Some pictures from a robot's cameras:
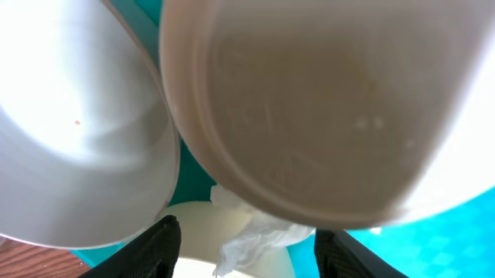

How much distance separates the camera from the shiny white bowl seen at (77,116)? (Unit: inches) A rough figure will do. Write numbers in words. Five inches.
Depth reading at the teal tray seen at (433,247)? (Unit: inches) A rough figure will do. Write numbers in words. Six inches.
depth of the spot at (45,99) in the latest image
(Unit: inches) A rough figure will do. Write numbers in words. Five inches.
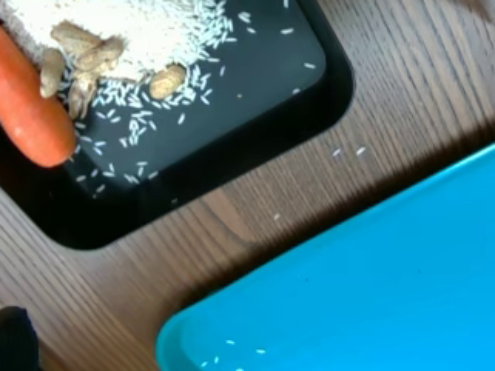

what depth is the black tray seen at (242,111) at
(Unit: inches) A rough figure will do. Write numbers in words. Eleven inches.
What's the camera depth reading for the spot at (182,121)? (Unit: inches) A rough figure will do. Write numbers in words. Eleven inches.
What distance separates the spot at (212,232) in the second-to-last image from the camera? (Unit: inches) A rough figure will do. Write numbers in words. Five inches.
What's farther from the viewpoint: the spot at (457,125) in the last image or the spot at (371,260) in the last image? The spot at (371,260) in the last image.
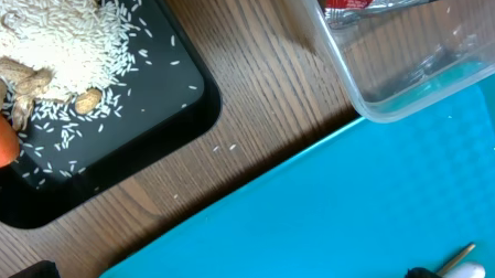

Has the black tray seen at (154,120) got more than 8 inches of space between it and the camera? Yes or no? Yes.
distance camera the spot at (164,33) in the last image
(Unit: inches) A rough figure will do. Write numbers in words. Ten inches.
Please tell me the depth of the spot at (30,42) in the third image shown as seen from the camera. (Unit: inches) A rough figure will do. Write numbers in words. Nine inches.
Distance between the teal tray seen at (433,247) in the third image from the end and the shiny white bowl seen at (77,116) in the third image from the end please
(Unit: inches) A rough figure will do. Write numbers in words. Nine inches.
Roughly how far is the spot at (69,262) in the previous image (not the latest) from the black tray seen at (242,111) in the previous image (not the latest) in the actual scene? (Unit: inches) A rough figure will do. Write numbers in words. Six inches.
